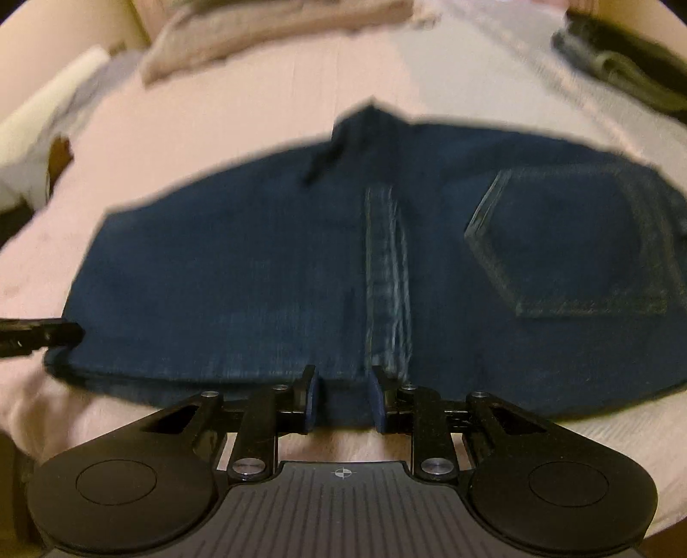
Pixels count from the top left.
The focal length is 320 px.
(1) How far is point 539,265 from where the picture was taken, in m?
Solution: 0.157 m.
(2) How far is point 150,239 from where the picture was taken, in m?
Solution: 0.229 m.
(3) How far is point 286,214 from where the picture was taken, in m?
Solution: 0.217 m.
